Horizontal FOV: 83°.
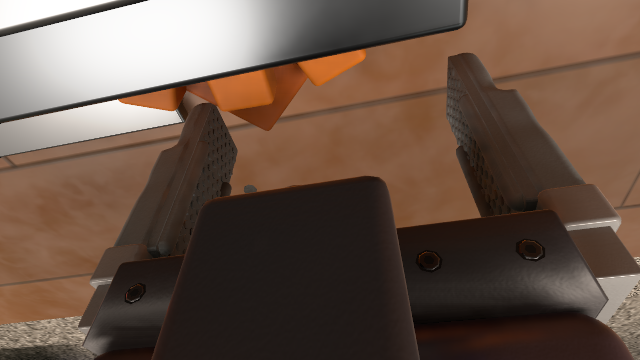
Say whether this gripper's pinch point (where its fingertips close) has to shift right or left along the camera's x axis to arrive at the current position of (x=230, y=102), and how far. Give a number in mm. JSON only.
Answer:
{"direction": "left", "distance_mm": 32}

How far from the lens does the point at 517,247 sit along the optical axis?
66 millimetres

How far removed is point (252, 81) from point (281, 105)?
21mm

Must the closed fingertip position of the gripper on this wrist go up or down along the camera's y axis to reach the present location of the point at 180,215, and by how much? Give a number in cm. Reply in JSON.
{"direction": "down", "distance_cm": 4.1}

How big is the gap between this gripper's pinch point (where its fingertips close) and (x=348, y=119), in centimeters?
7.9

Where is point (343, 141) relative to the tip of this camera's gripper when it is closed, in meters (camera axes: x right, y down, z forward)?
(0.011, 0.005, 0.090)

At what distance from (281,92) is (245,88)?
17 mm

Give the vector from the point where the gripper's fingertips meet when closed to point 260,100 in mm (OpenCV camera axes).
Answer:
(-23, 7, -45)

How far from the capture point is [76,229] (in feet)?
1.030

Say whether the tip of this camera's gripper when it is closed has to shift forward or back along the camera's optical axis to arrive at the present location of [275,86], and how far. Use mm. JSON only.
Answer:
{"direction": "back", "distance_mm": 40}

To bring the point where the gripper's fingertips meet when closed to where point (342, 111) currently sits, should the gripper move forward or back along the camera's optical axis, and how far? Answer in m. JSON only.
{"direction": "forward", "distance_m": 0.073}

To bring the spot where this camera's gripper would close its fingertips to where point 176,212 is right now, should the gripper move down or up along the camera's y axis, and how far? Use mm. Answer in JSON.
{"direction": "down", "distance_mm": 41}

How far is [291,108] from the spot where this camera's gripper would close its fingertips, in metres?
0.077

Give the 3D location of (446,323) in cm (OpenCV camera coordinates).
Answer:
(2.1, 2.4, 6.1)

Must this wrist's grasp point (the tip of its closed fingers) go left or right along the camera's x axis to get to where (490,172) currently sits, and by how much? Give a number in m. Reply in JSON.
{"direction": "right", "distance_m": 0.045}

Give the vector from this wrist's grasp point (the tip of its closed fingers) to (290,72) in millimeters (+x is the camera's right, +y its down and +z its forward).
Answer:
(-14, -4, -39)

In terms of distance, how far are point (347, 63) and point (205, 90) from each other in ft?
0.164

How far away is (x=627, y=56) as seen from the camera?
0.203 m

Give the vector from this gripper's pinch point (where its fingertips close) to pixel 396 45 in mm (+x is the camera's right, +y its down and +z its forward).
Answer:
(37, -43, 43)

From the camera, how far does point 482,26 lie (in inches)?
7.53
